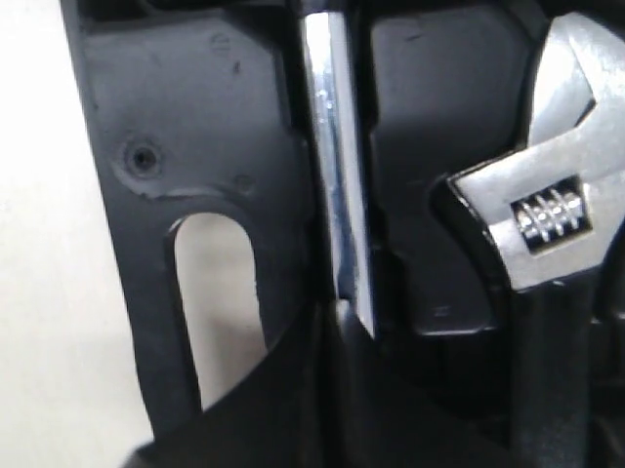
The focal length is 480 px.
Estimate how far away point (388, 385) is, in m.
0.078
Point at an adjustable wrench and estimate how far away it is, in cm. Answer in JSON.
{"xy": [547, 195], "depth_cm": 11.0}
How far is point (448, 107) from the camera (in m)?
0.110
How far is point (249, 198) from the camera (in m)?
0.115
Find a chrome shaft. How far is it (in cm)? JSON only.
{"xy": [331, 175], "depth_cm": 11.5}
